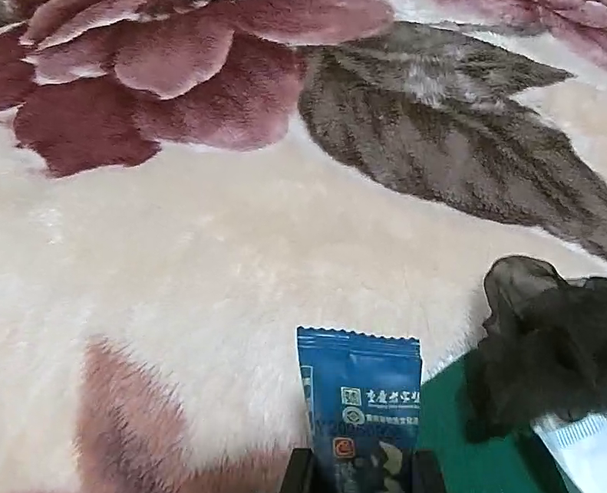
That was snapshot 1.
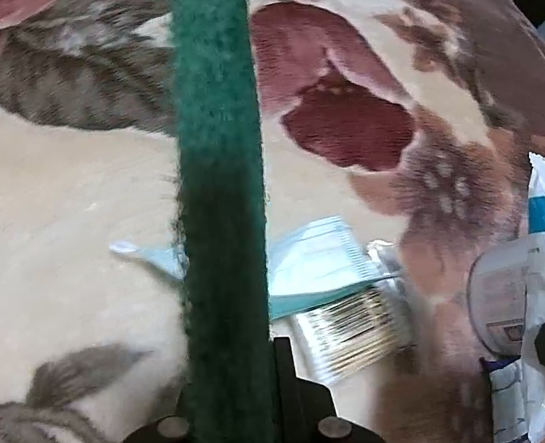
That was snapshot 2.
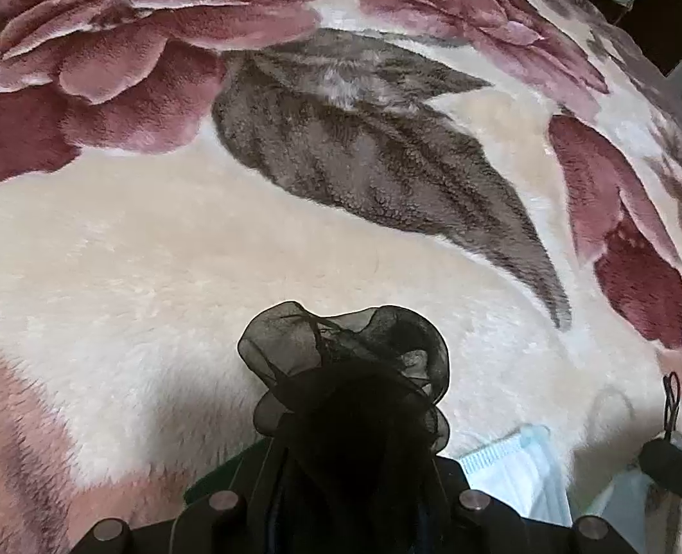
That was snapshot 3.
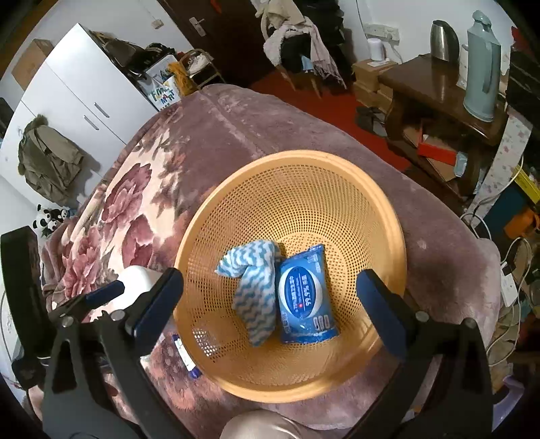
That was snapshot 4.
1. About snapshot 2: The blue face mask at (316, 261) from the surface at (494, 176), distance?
24.1 cm
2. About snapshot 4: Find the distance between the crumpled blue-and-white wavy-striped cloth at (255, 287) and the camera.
27.3 cm
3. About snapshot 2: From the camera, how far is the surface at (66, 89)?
34.4 cm
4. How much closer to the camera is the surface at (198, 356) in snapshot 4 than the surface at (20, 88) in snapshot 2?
14.9 cm
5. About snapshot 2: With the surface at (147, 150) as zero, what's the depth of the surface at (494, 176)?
6.8 cm
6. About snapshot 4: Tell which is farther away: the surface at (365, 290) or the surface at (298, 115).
The surface at (298, 115)
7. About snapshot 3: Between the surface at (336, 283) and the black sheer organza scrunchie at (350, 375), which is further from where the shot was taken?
The surface at (336, 283)
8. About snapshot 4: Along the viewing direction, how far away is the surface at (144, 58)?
113.4 cm
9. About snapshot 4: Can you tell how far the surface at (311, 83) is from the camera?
138.1 cm
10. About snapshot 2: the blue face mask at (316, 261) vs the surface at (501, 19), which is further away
The surface at (501, 19)
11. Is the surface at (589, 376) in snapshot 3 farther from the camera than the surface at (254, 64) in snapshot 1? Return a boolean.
False
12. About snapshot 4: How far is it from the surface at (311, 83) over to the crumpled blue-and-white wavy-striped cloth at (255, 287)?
163.1 cm
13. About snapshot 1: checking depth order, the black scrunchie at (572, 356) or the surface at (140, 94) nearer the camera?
The black scrunchie at (572, 356)
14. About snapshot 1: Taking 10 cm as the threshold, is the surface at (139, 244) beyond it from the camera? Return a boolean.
True
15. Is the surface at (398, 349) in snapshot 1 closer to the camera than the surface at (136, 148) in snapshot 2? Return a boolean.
True
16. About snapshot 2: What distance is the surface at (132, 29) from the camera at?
38.1 cm
